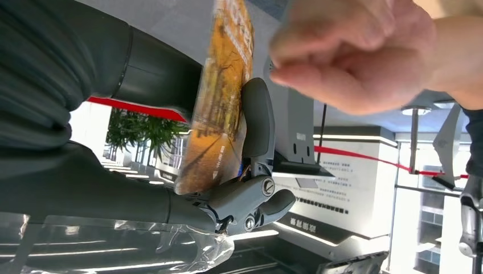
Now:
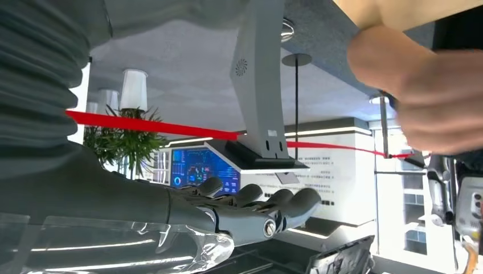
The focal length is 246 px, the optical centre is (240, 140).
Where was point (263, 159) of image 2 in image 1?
[289, 163]
